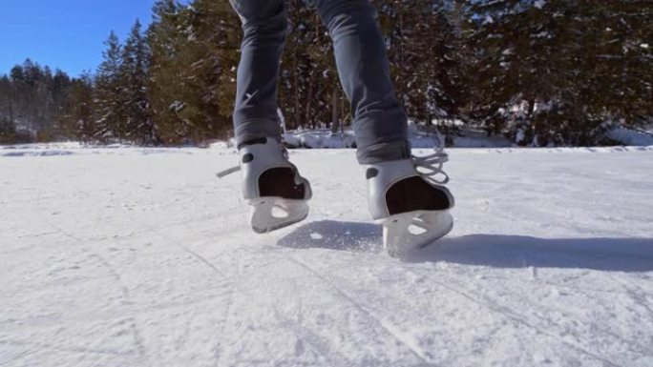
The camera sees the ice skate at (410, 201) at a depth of 4.5 feet.
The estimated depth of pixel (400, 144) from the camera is 4.6 feet.
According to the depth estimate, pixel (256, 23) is 5.9 feet from the camera.
